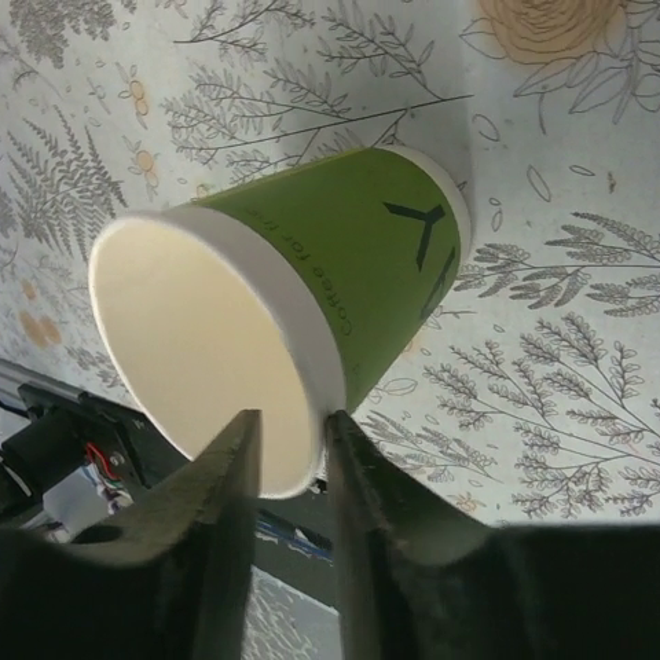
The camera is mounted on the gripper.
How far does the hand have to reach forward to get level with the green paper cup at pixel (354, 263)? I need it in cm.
3

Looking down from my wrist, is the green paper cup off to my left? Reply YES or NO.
NO.

